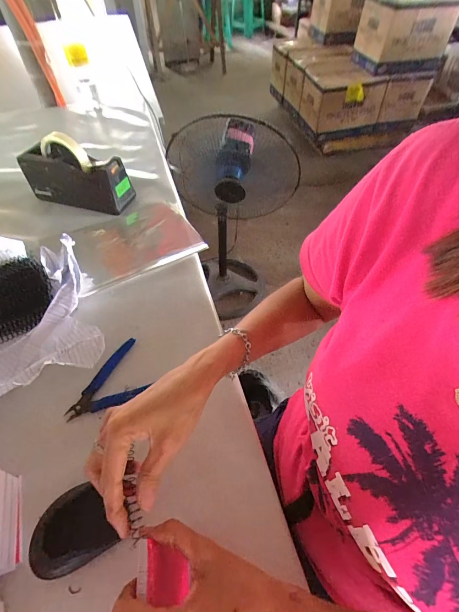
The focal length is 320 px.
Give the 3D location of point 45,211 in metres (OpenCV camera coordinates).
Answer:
(-0.367, -0.189, 0.639)

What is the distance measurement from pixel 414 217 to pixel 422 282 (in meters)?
0.04

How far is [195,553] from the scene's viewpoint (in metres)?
0.25

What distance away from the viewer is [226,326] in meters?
1.40

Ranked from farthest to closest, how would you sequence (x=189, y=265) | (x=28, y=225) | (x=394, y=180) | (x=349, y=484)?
(x=28, y=225), (x=189, y=265), (x=349, y=484), (x=394, y=180)

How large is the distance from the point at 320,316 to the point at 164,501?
278 mm

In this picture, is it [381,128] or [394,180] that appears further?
[381,128]

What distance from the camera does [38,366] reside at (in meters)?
0.40

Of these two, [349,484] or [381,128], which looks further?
[381,128]

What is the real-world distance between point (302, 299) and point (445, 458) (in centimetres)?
23.1

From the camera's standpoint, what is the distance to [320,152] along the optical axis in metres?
1.96

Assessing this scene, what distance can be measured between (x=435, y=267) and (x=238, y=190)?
2.640 ft

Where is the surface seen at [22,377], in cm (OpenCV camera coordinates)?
(-25.0, 8.7, 38.7)

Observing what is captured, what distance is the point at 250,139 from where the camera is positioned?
0.91m

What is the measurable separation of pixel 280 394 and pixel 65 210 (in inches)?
27.54

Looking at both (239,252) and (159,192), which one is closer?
(159,192)

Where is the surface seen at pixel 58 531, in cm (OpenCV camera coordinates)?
(-15.8, 20.9, 29.7)

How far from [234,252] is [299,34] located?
1.61 metres

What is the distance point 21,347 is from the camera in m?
0.43

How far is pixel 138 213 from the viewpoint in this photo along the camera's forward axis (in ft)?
2.07

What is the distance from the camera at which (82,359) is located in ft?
1.35

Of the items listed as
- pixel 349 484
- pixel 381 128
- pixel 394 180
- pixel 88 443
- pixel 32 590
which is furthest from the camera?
pixel 381 128

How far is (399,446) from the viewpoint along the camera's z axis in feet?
0.74
